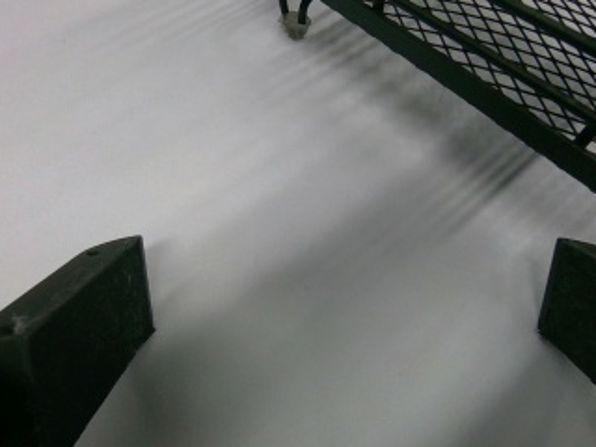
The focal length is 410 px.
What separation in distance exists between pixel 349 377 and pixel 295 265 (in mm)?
36

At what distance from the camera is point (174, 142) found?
0.147 meters

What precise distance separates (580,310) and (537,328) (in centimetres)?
2.6

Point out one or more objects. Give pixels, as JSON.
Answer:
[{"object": "basket", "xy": [567, 84]}]

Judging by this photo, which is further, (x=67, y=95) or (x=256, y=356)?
(x=67, y=95)

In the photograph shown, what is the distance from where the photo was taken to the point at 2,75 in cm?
16.2

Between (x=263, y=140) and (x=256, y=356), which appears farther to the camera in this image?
(x=263, y=140)

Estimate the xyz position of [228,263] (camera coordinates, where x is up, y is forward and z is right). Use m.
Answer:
(-0.012, 0.127, -0.022)

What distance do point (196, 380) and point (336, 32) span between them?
0.479 ft

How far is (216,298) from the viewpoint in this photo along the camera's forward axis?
122 millimetres

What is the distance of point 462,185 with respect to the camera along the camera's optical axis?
0.140 meters

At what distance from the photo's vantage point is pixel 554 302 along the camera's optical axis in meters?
0.094

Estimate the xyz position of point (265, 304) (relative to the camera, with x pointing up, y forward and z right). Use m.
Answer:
(-0.024, 0.121, -0.010)

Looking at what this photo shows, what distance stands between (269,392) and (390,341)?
37 mm

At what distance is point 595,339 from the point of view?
82 millimetres

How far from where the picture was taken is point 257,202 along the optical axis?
0.136m

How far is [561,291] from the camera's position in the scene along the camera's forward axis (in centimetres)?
9.1

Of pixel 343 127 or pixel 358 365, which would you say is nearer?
pixel 358 365
